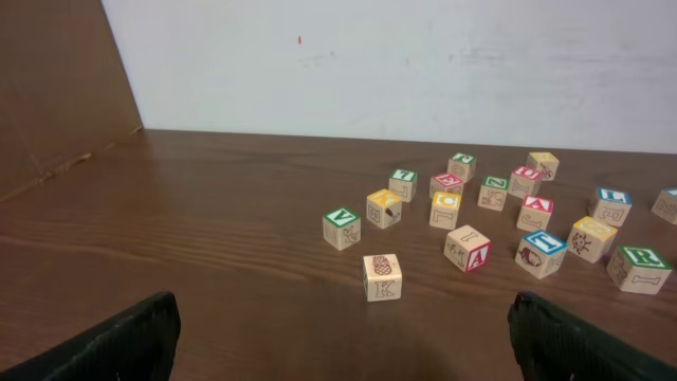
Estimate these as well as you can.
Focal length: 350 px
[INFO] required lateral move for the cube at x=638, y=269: Right.
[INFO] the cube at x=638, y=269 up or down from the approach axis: Down.
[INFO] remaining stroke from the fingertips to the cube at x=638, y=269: 16.5 cm.
